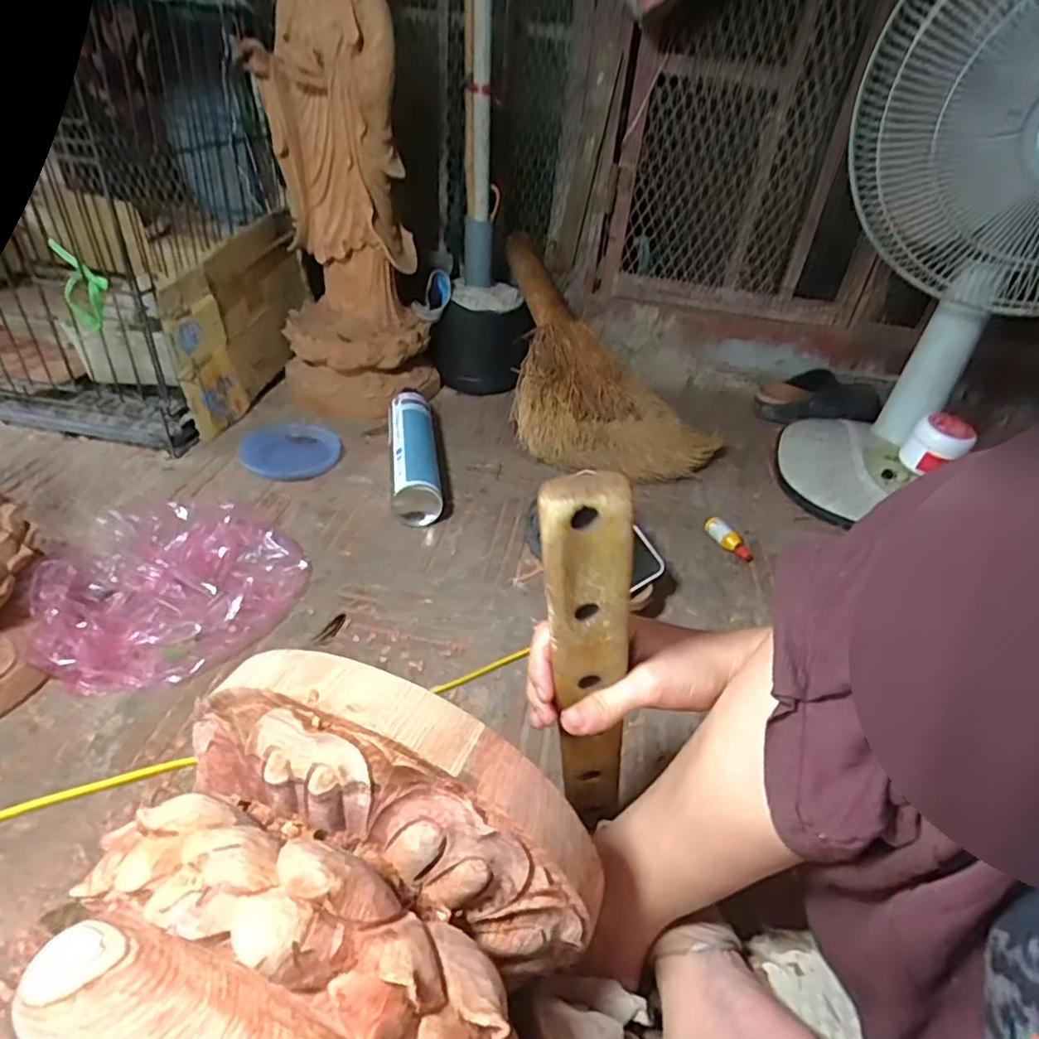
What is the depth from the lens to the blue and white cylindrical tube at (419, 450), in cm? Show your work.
Edge pixels: (413, 391), (419, 526)
True size parallel to the image plane ≈ 19.1 cm
Size in the image = √((419 − 413)² + (526 − 391)²) = 135 px
Focal length ≈ 630 px
Distance = focal length × true size ÷ size in the image = 630 × 19.1 ÷ 135 = 89.1 cm
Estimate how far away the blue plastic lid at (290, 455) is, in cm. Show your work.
Edge pixels: (238, 452), (343, 452)
True size parallel to the image plane ≈ 15.1 cm
Size in the image = 343 − 238 = 105 px
Distance = focal length × true size ÷ size in the image = 630 × 15.1 ÷ 105 = 90.6 cm
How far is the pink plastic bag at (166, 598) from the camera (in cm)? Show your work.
Edge pixels: (25, 626), (310, 576)
True size parallel to the image plane ≈ 30.2 cm
Size in the image = √((310 − 25)² + (626 − 576)²) = 289 px
Distance = focal length × true size ÷ size in the image = 630 × 30.2 ÷ 289 = 65.8 cm
